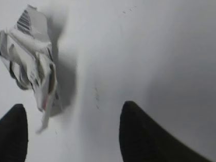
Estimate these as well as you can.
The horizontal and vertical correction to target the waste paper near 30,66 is 2.9 centimeters left and 0.3 centimeters up.
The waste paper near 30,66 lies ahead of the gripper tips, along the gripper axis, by 6.2 centimeters.
